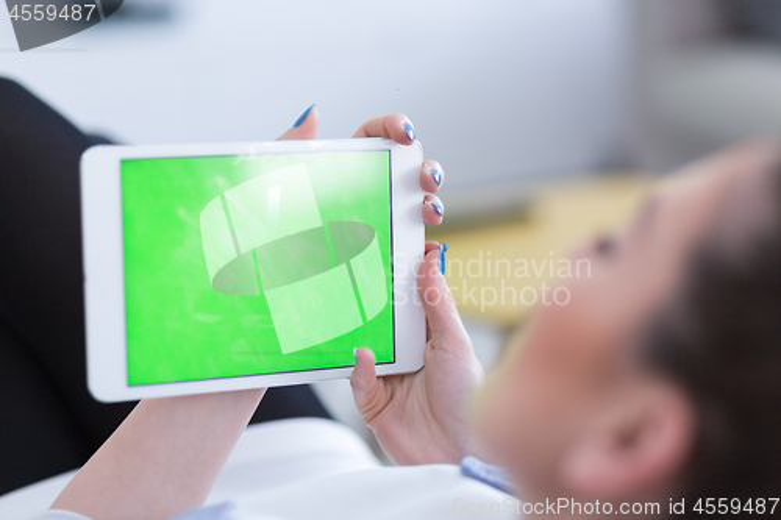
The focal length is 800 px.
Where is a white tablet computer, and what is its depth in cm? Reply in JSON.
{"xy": [250, 264], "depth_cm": 45.9}
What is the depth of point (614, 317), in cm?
28.7
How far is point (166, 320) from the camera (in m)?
0.45
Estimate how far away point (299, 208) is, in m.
0.46
